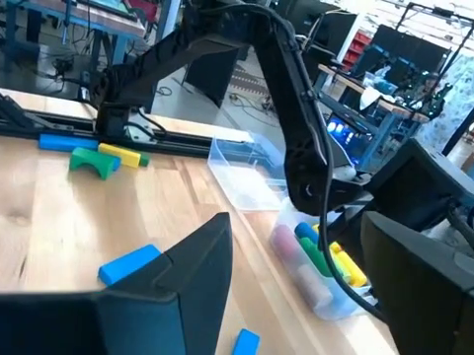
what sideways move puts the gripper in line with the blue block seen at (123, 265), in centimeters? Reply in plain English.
With respect to the gripper tips, the lateral displacement of the blue block seen at (123, 265) is 18.2 centimeters to the left.

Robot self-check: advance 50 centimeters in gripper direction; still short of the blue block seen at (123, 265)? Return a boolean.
False

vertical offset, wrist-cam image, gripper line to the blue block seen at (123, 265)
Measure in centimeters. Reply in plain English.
Measured in the wrist cam image, the blue block seen at (123, 265)'s vertical distance from the end effector's aim line is 18.7 centimeters down.

